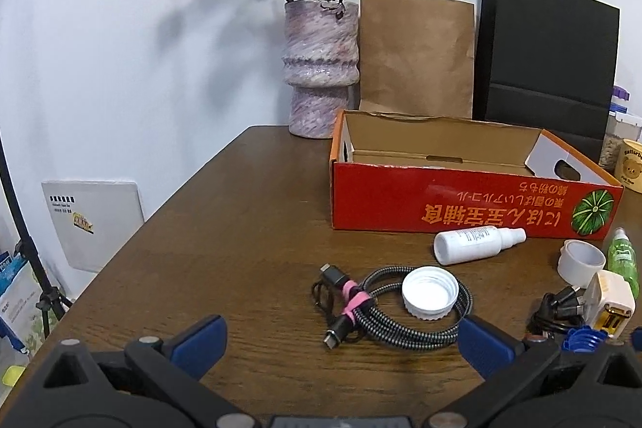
Question: Does the green bottle at [623, 256] appear somewhere other than left of the photo's centre?
Options: no | yes
Answer: yes

Question: If I put my fingers on the left side of the blue cap at [583, 337], from the camera's view, are they between the blue cap at [583, 337] and the white cap at [430, 293]?
Options: yes | no
Answer: yes

Question: If the white cup at [581, 261] tows the white spray bottle at [479, 243] behind it, which way is the pair heading in the image, right or left?
Options: right | left
Answer: right

Question: Could the gripper sweep through the whole left half of the photo and hit the white spray bottle at [479, 243]?
Options: no | yes
Answer: no

